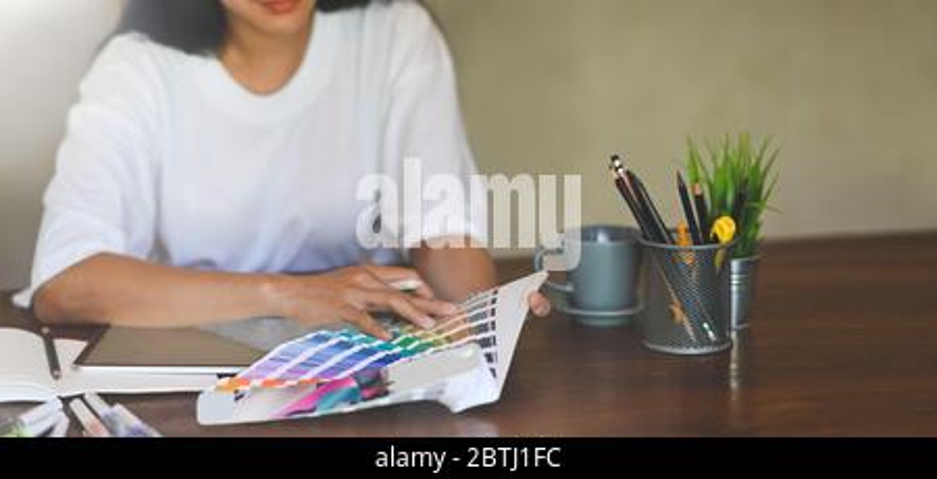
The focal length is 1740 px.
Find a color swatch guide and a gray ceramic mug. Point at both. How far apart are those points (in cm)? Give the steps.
Color swatch guide: at (369, 350), depth: about 152.6 cm
Gray ceramic mug: at (596, 273), depth: about 165.8 cm
Offset across the image: about 21.9 cm
Depth offset = 165.8 - 152.6 = 13.2 cm
Distance = sqrt(offset across the image^2 + depth offset^2) = sqrt(21.9^2 + 13.2^2) = 25.6 cm
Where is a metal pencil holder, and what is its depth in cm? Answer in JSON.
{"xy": [688, 298], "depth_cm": 158.1}
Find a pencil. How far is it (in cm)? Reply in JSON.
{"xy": [631, 198], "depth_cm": 159.8}
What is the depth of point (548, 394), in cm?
151.0
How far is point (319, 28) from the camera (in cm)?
174.7
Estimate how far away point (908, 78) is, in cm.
177.9
